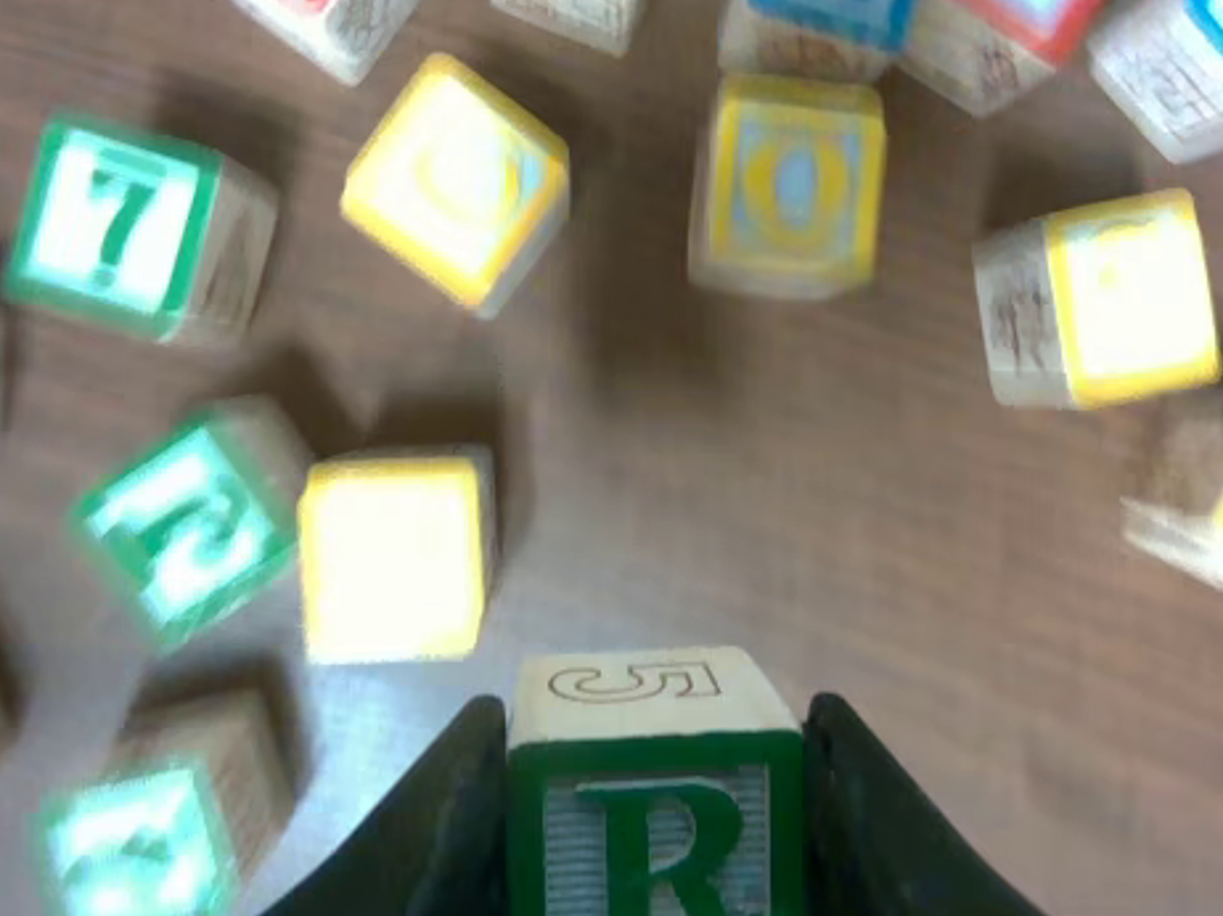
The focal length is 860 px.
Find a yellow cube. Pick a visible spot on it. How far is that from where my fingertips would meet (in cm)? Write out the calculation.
Where the fingertips would meet: pixel (630, 748), depth ≈ 9.5 cm
Yellow cube: pixel (459, 168), depth ≈ 14.7 cm
Forward = object depth - fingertip depth = 14.7 - 9.5 = 5.2 cm
Right of the fingertips ≈ -3.0 cm
Down from the fingertips ≈ -8.1 cm
Total distance = sqrt(forward^2 + right^2 + down^2) = sqrt(5.2^2 + (-3.0)^2 + (-8.1)^2) = 10.1 cm
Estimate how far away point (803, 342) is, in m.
0.185
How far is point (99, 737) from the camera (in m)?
0.181
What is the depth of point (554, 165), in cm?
14.9
